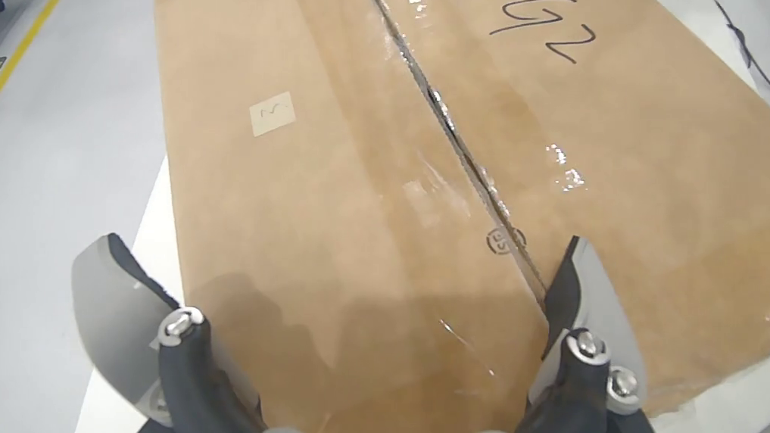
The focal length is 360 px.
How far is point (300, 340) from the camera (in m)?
0.118
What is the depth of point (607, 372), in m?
0.073
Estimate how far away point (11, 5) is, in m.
1.935
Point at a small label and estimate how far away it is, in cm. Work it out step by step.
Position in the image: (270, 112)
Opposite edges: (250, 122), (292, 105)
Size in the image = sqrt((292 - 250)**2 + (122 - 105)**2) = 45 px
Actual size ~ 2.1 cm
Distance from the camera = focal length * actual size / size in the image = 360 * 2.1 / 45 = 16.8 cm
